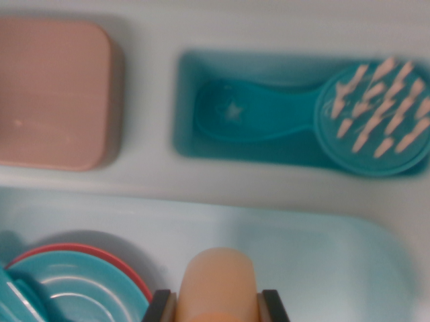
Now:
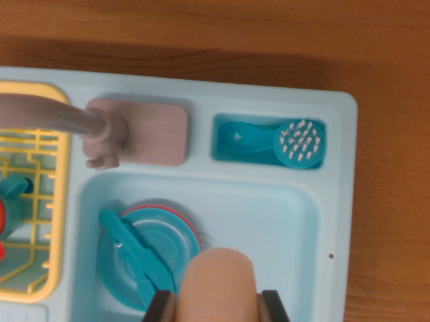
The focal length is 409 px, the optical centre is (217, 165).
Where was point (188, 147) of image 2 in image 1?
[119, 125]
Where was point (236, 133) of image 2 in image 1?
[232, 103]
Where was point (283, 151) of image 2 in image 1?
[339, 136]
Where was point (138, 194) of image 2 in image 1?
[48, 222]
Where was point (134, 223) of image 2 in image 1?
[37, 279]
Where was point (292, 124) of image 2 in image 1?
[363, 68]
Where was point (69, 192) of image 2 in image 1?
out of view
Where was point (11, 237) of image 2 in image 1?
out of view
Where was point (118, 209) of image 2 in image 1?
[10, 251]
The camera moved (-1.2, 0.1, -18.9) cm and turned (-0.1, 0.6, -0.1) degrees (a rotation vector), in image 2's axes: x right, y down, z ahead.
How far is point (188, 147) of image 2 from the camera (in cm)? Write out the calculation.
Same point in image 1: (119, 125)
Lens distortion: small
With the camera's turn undone = (119, 125) rotated by (0.1, -0.6, 0.1) degrees = (115, 124)
Parallax in x = 115 - 188 = -73 px
Pixels from centre = 115 - 217 = -102 px
Depth = (focal length * move right - pixels from centre * move ahead) / parallax = (409 * (-1.2) - (-102) * (-18.9)) / (-73) = (-490.8 - 1927.8) / (-73) = -2418.6 / (-73) = 33.1 cm
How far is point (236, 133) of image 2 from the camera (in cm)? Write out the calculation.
Same point in image 1: (232, 103)
Lens distortion: small
With the camera's turn undone = (232, 103) rotated by (0.1, -0.6, 0.1) degrees = (228, 102)
Parallax in y = 102 - 133 = -31 px
Pixels from centre = 102 - 165 = -63 px
Depth = (focal length * move down - pixels from centre * move ahead) / parallax = (409 * 0.1 - (-63) * (-18.9)) / (-31) = (40.9 - 1190.7) / (-31) = -1149.8 / (-31) = 37.1 cm
